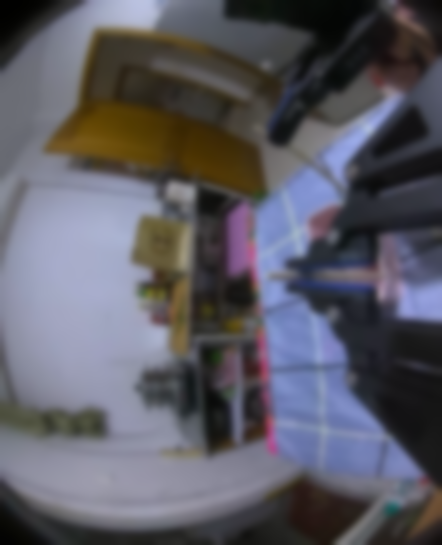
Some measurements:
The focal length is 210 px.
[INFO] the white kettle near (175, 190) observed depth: 122 centimeters
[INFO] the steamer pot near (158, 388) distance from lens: 100 centimeters
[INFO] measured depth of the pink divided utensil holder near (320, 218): 31 centimeters
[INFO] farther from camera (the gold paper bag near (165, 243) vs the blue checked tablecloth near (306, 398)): The gold paper bag
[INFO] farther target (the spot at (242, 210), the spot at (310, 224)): The spot at (242, 210)
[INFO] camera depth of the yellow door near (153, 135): 131 centimeters
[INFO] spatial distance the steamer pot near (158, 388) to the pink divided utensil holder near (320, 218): 117 centimeters
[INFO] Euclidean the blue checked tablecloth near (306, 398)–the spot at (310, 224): 38 centimeters
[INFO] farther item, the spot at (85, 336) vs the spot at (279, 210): The spot at (85, 336)
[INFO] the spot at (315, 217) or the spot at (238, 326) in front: The spot at (315, 217)
